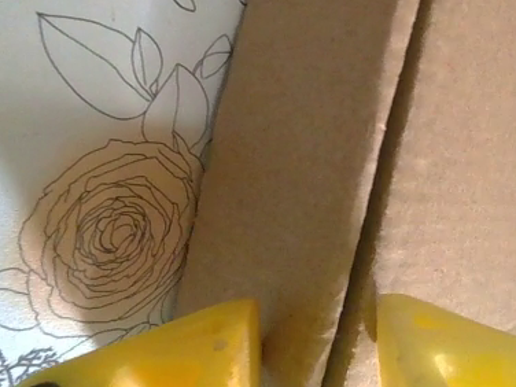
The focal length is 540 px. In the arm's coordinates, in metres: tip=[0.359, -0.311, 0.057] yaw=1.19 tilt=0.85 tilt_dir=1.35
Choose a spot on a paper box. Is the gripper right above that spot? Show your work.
Paper box: pixel (449, 54)
Going straight down, the gripper lands at: (319, 322)
Offset right in the picture ≈ 0.030 m
Offset up in the picture ≈ 0.043 m
Picture right, in the arm's axes = (cos(yaw), sin(yaw)) = (cos(1.19), sin(1.19)) = (0.372, 0.928)
Picture up, in the arm's axes = (-sin(yaw), cos(yaw)) = (-0.928, 0.372)
Move = offset right × picture right + offset up × picture up = 0.030 × (0.372, 0.928) + 0.043 × (-0.928, 0.372) = (-0.029, 0.044) m
New position = tip + move = (0.359, -0.311) + (-0.029, 0.044) = (0.330, -0.267) m
Distance to move = √((-0.029)² + 0.044²) = 0.053 m
Lined up (within 0.02 m)? 0.053 ≥ 0.02, so no
